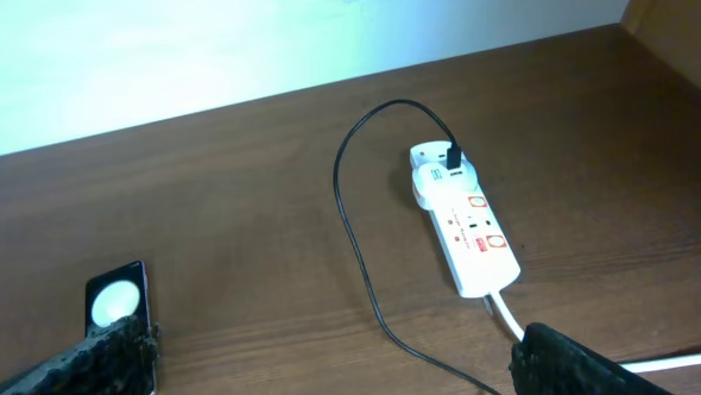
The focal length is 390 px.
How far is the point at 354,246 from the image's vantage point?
0.455 m

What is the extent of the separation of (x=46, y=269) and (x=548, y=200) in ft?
2.078

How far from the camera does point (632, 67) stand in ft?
1.990

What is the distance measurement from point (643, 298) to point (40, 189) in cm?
78.9

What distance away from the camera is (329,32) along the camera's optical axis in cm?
58.1

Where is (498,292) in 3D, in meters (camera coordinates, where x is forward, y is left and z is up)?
(0.393, -0.149, -0.095)

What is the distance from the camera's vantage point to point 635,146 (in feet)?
1.671

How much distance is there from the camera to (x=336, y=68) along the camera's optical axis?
631 mm

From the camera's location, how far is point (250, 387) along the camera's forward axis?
1.222 feet

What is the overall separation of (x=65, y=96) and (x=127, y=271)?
0.312 m

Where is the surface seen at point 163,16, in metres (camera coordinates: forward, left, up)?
(0.510, 0.254, 0.246)

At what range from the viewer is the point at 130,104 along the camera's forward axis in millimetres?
597

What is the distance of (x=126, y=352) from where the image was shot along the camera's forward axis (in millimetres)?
82

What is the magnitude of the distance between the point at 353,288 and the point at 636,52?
595 mm

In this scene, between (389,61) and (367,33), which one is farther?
(389,61)

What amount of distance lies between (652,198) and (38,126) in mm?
870

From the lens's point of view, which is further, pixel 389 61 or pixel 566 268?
pixel 389 61

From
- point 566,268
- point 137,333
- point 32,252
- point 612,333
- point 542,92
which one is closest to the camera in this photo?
point 137,333

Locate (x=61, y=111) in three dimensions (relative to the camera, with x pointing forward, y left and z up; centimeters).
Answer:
(58.1, 45.1, 13.4)

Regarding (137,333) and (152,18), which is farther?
(152,18)

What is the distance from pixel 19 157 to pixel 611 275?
0.856m

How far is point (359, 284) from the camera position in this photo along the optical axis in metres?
0.428

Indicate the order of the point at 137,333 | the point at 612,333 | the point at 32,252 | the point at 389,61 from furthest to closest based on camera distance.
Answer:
the point at 389,61 → the point at 32,252 → the point at 612,333 → the point at 137,333
